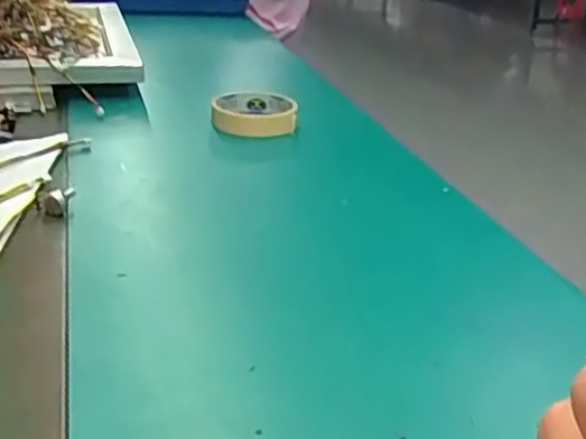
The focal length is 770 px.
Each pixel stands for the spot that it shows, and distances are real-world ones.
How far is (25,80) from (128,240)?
0.34m

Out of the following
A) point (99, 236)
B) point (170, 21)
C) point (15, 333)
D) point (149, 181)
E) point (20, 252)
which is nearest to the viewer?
point (15, 333)

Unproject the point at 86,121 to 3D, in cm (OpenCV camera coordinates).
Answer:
(-20.7, -9.8, 77.7)

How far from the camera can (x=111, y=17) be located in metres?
1.27

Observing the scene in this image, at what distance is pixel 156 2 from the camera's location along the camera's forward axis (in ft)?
4.69

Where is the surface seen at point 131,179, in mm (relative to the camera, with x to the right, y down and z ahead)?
(-133, -33, 640)

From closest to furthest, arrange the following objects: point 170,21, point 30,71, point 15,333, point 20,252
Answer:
point 15,333, point 20,252, point 30,71, point 170,21

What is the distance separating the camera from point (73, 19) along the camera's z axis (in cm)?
108.9

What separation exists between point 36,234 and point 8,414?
8.21 inches

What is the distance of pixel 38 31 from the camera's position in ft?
3.05

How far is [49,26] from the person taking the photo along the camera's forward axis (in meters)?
0.95

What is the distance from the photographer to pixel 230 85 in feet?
4.06

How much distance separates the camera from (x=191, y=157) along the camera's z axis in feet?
2.26

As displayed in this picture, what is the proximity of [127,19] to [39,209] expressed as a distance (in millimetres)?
861

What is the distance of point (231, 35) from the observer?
1.40 m

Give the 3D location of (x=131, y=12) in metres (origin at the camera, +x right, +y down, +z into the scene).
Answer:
(-0.286, -0.366, 1.371)

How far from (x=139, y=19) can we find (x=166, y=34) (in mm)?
54

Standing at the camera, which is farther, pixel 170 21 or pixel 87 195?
pixel 170 21

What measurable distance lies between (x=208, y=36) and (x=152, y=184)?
0.82 metres

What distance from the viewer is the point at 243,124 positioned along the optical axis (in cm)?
74.8

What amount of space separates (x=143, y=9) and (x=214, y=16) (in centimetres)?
12.8

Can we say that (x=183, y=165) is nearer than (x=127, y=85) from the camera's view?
Yes
